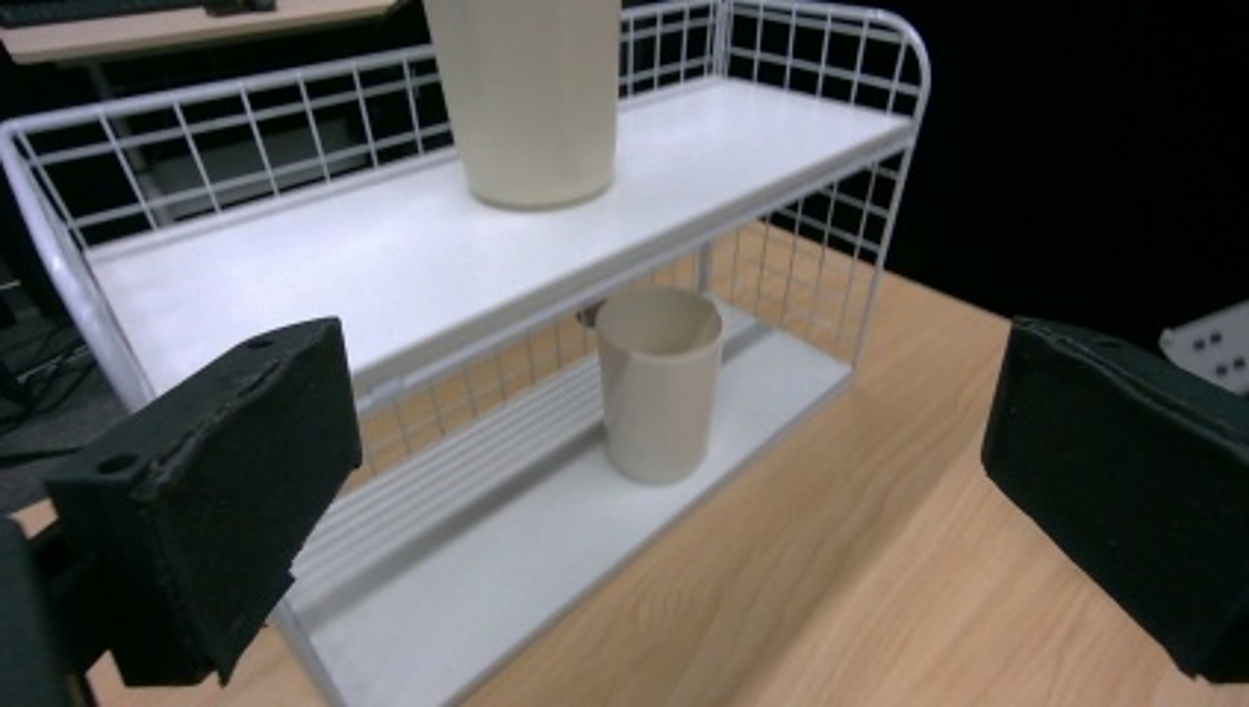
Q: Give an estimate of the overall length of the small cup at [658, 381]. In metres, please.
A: Roughly 0.116 metres
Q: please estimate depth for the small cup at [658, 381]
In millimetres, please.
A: Roughly 335 millimetres
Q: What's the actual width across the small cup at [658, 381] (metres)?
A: Roughly 0.064 metres
